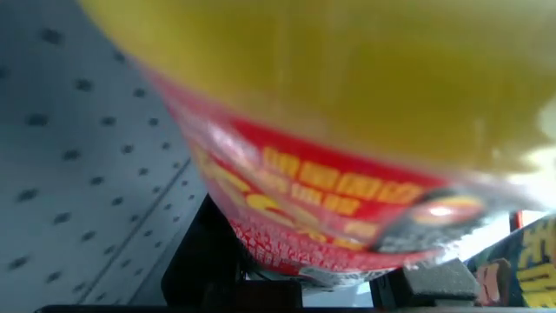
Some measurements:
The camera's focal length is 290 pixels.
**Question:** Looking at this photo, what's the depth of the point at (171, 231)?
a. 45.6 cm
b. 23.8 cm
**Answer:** b

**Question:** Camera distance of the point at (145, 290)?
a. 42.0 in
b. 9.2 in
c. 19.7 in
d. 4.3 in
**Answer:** b

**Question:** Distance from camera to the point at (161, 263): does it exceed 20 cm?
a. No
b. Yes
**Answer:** b

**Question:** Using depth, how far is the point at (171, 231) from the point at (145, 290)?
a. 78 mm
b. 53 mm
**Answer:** b

